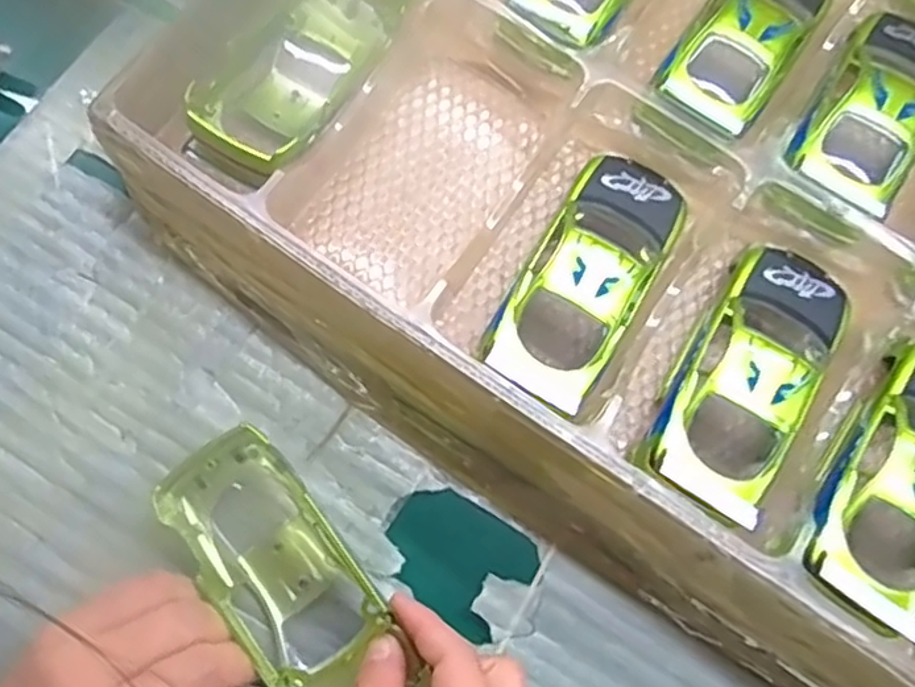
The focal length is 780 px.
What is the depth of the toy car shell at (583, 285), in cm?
33.6
